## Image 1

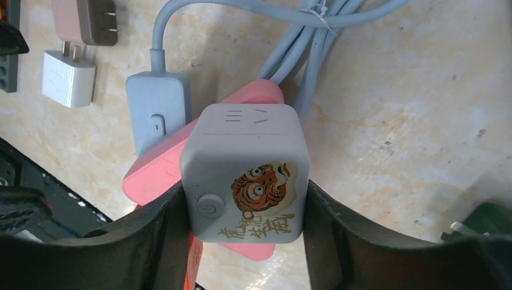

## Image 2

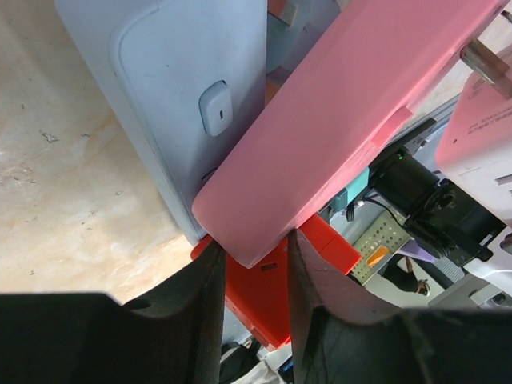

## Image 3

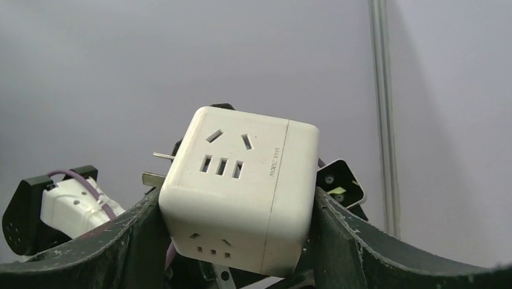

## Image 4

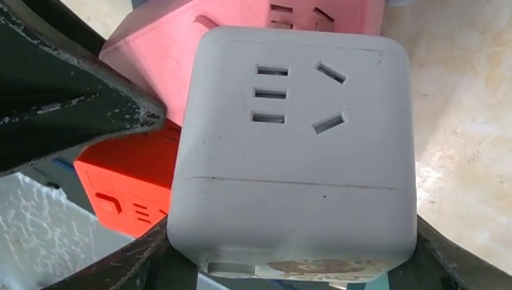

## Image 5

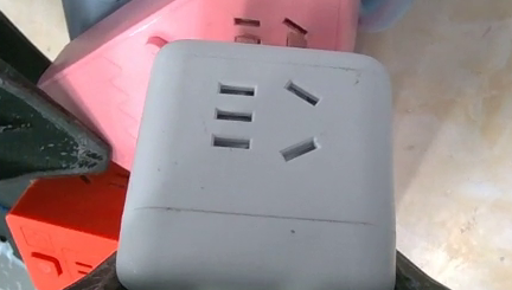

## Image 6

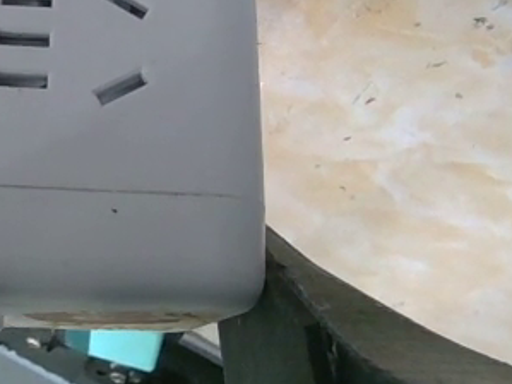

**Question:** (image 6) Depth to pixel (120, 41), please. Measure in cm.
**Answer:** Roughly 11.2cm.

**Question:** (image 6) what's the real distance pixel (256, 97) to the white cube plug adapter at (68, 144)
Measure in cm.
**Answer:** Estimated: 3.1cm.

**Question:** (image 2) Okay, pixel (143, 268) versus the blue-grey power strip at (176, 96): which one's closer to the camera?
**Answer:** It's the blue-grey power strip at (176, 96).

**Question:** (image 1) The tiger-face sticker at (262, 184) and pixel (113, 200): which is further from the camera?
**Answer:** I think pixel (113, 200).

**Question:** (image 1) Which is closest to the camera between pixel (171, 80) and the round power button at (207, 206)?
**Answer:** Pretty sure it's the round power button at (207, 206).

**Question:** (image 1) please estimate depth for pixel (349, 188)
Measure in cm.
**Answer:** About 22.3cm.

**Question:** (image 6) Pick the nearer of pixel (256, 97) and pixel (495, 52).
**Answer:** Pixel (256, 97) is in front.

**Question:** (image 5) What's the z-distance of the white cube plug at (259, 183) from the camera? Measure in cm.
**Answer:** 11.0cm from the camera.

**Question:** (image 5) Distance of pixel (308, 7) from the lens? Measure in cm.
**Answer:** Somewhere near 14.2cm.

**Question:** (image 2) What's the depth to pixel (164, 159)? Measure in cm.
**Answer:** 9.7cm from the camera.

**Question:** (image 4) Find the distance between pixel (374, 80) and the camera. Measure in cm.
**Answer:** Its depth is about 11.2cm.

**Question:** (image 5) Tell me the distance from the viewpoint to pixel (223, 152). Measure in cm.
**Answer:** Approximately 11.2cm.

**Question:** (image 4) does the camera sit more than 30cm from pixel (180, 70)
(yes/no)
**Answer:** No.

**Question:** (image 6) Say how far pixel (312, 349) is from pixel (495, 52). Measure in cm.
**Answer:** Straight line: 14.8cm.

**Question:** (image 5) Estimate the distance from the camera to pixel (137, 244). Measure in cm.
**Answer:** 10.4cm.

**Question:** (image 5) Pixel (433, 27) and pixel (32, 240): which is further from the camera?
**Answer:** That's pixel (32, 240).

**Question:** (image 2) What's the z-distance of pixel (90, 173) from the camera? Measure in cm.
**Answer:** That's 13.3cm.

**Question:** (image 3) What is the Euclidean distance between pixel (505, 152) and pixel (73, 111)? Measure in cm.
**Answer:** 90.1cm

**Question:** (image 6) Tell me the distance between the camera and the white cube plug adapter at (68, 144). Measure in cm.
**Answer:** Somewhere near 10.6cm.

